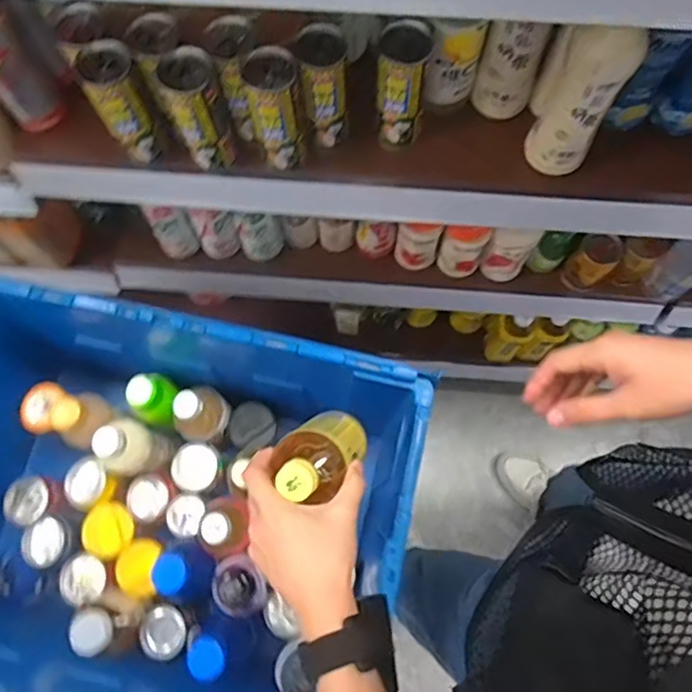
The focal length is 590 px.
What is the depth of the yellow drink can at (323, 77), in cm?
60.6
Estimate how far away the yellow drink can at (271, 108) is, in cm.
60.3
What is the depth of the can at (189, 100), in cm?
60.5
